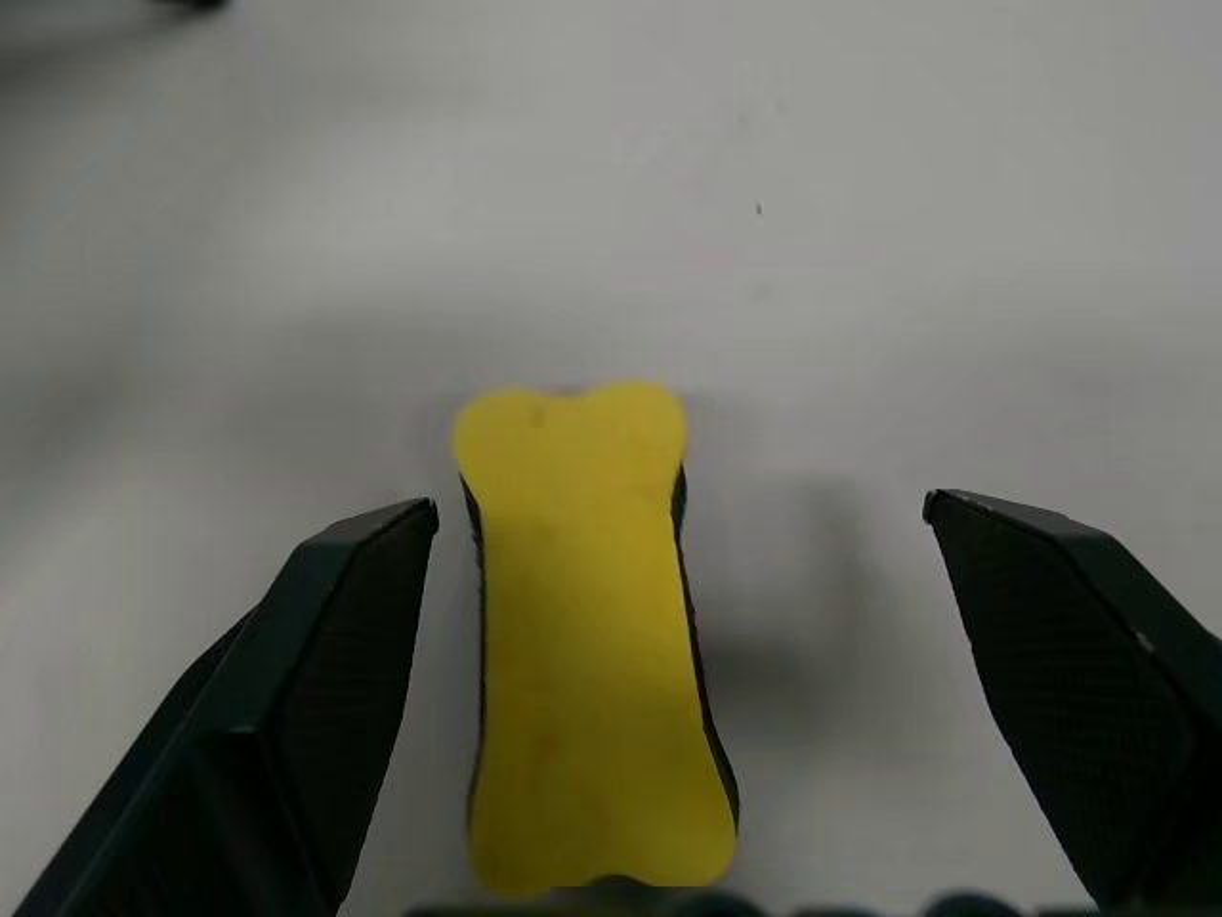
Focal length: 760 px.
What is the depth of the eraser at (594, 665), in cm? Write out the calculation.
Actual size ≈ 6.8 cm
Endpoints: (579, 393), (606, 876)
Apparent size = sqrt((606 - 579)^2 + (876 - 393)^2) = 484 px
Distance from the camera = focal length * actual size / apparent size = 760 * 6.8 / 484 = 10.7 cm
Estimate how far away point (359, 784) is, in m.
0.07
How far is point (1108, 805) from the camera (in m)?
0.07
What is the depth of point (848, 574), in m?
0.12
